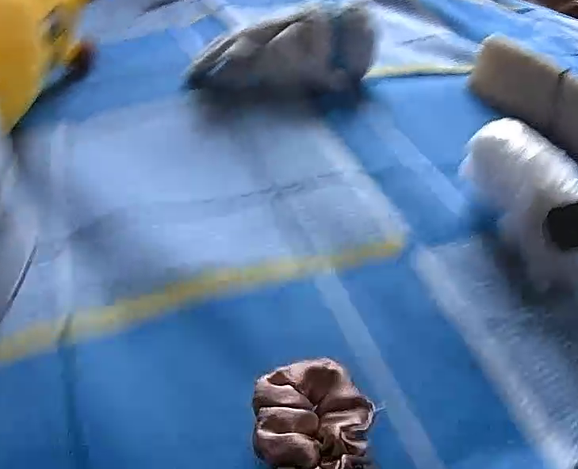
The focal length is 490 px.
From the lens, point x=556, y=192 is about 6.4 inches away.
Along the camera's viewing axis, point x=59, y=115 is 10.5 inches out.
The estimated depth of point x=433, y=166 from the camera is 9.2 inches.
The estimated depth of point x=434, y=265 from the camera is 7.1 inches.
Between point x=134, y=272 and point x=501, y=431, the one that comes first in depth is point x=501, y=431.
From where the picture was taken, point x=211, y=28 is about 14.4 inches away.
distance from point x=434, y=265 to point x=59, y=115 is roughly 9.0 inches
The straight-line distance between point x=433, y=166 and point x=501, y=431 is 5.5 inches.
